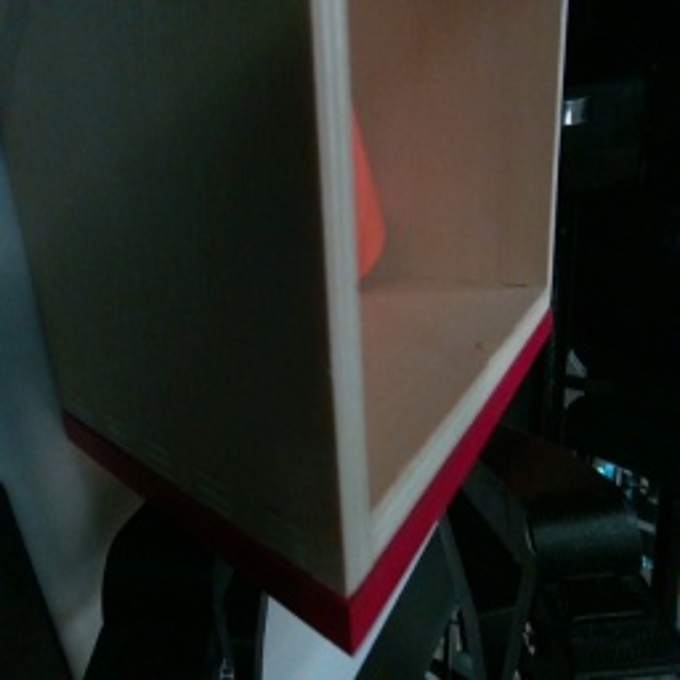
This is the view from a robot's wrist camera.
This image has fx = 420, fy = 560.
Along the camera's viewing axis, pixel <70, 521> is eleven centimetres out.
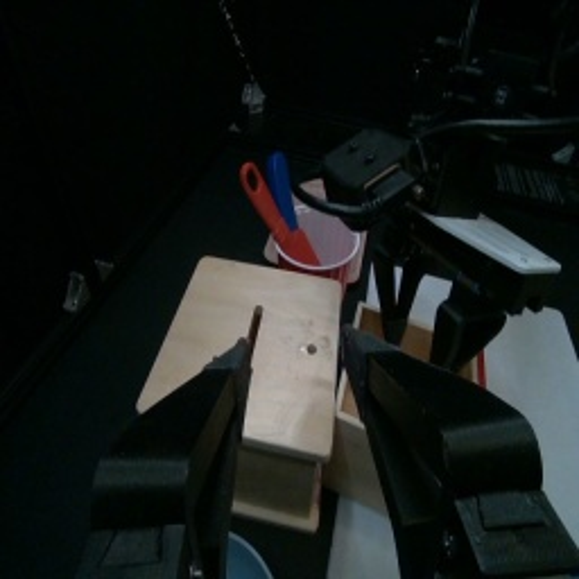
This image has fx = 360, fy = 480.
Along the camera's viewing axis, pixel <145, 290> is forty-six centimetres out.
